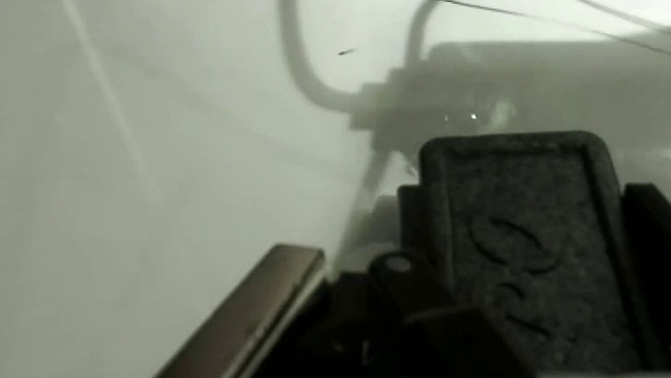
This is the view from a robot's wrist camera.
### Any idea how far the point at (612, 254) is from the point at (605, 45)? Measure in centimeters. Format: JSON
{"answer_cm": 15.6}

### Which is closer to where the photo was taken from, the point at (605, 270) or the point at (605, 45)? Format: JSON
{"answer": "point at (605, 270)"}

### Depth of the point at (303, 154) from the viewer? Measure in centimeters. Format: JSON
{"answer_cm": 27.1}

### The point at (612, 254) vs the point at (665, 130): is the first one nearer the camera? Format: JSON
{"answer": true}

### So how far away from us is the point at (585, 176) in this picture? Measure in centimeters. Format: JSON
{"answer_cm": 15.7}

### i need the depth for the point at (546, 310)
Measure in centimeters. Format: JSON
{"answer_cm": 13.3}

